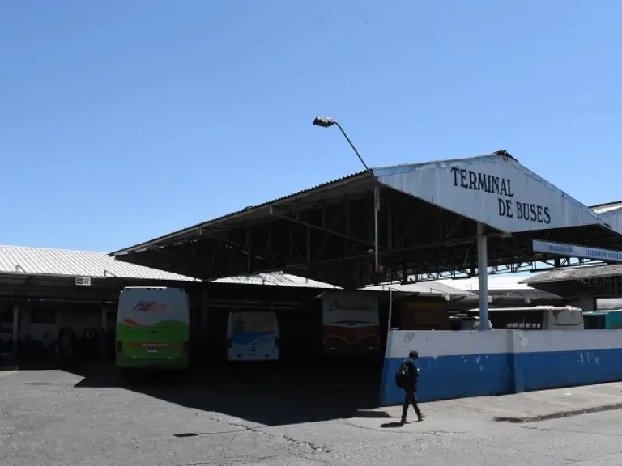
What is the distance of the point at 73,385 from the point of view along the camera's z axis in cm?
2122

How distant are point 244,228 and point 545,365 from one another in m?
13.1

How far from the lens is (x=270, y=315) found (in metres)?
31.0

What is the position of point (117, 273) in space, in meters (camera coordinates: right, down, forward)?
(-9.81, 2.08, 35.64)

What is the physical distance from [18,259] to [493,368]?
25687mm

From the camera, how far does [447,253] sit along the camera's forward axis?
105 ft

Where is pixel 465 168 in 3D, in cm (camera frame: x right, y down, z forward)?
(419, -175, 1874)

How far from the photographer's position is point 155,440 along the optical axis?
463 inches

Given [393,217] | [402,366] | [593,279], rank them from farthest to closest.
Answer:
[593,279]
[393,217]
[402,366]

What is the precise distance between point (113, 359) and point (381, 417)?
71.1ft

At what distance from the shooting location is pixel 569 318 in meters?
35.6

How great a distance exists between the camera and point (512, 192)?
19951 mm

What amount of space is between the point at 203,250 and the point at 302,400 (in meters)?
15.8

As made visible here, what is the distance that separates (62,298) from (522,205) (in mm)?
23377

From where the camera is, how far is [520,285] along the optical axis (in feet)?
186

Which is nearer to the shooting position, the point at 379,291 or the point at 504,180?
the point at 504,180

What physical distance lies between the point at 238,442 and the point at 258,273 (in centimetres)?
1996

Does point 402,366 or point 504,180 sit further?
point 504,180

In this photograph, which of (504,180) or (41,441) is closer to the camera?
(41,441)

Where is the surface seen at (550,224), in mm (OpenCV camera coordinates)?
(7309, -260, 20998)

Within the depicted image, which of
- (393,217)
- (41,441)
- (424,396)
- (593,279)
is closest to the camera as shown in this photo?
(41,441)

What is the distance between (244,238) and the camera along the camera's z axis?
30.1 meters

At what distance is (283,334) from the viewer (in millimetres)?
38160
